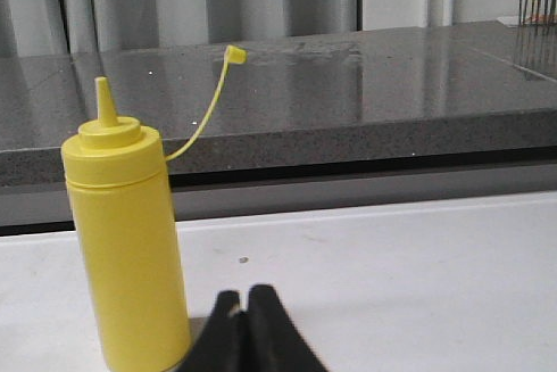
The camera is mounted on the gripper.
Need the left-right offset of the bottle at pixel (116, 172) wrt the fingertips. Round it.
8 cm to the left.
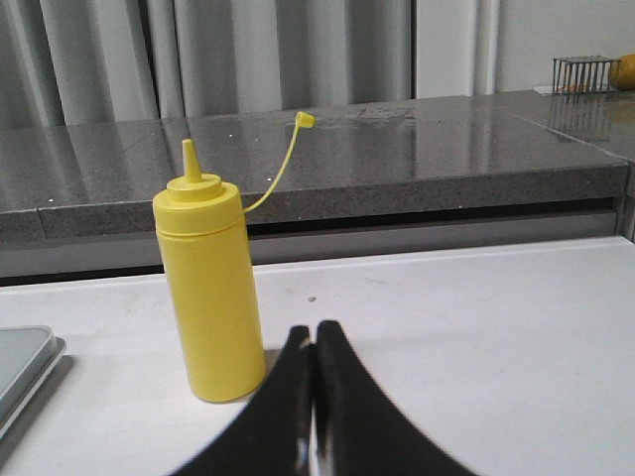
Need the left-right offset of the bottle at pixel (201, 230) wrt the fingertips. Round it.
8 cm to the left.
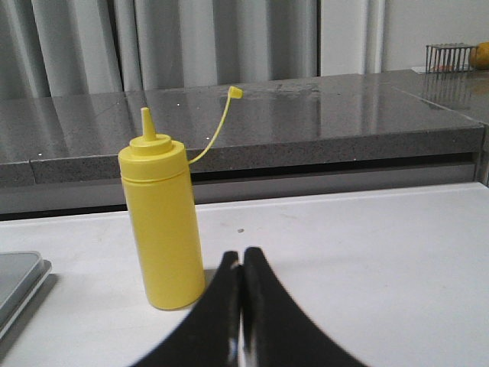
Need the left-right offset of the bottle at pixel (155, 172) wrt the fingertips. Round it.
8 cm to the left.
